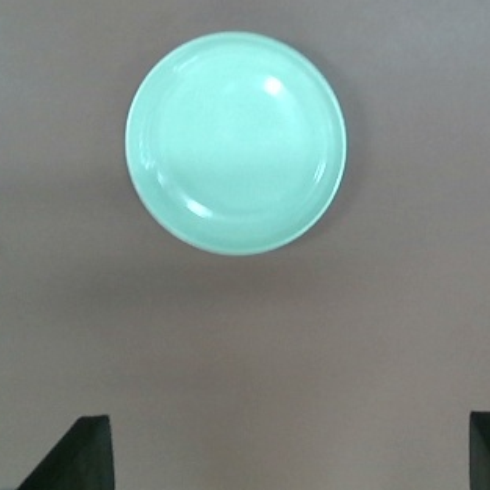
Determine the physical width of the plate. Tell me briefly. To fit around the plate, the fingers should spread 19.7 centimetres.
